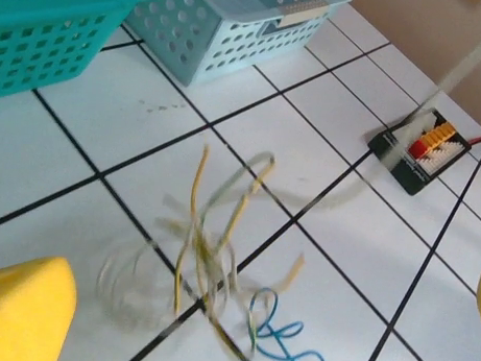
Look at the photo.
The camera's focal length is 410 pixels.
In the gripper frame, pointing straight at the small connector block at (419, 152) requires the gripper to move down.
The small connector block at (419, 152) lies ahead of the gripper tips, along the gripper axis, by 29 centimetres.
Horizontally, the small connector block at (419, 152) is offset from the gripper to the right.
